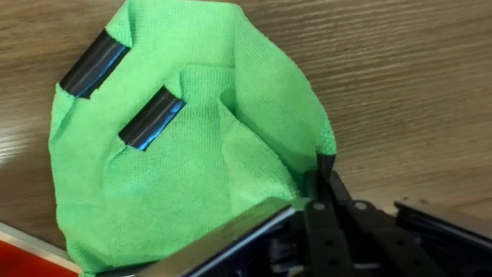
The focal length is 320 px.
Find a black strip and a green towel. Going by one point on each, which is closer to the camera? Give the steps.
Black strip: at (101, 57), depth: about 19.6 cm
Green towel: at (142, 200), depth: about 23.1 cm
Compare the depths: 19.6 < 23.1
Closer: black strip
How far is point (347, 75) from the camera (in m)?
0.231
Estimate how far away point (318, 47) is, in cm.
22.4
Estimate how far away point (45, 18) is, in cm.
21.2
